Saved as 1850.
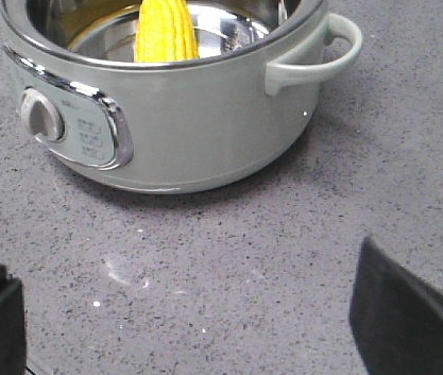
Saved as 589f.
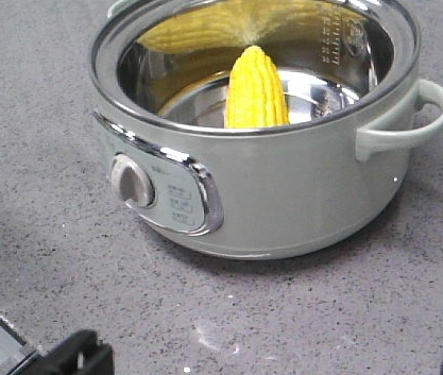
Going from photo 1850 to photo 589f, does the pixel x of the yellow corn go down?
no

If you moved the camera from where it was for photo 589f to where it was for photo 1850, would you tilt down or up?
down

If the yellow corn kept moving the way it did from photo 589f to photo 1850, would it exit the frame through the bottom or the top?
the top

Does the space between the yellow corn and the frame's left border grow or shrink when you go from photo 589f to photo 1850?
shrink

